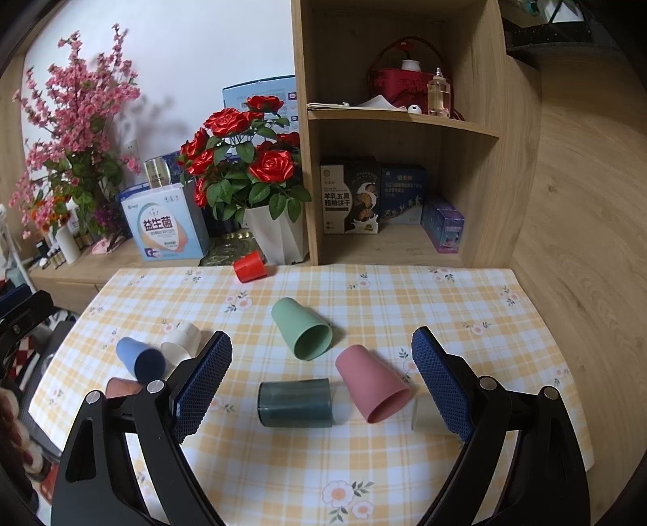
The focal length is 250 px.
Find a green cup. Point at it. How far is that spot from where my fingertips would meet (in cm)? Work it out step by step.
Where the fingertips would meet: pixel (321, 337), depth: about 12.9 cm
Green cup: pixel (315, 340), depth: about 41.1 cm
Ahead = object depth - fingertip depth = 41.1 - 12.9 = 28.2 cm
Right of the fingertips: about -0.8 cm
Down from the fingertips: about 8.5 cm
Total distance = sqrt(ahead^2 + right^2 + down^2) = sqrt(28.2^2 + (-0.8)^2 + 8.5^2) = 29.5 cm
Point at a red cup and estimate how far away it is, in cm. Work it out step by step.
Position in the image: (250, 267)
Opposite edges: (244, 256), (254, 279)
Span in pixels = sqrt((254 - 244)^2 + (279 - 256)^2) = 25 px
Real span: about 5.6 cm
Depth = focal length * real span / span in pixels = 250 * 5.6 / 25 = 56.0 cm
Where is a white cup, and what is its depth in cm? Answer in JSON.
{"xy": [180, 346], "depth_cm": 34.4}
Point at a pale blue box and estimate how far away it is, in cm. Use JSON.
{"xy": [165, 218], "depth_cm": 63.6}
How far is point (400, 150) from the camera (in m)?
0.730
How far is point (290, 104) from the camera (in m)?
0.628
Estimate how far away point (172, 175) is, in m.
0.669
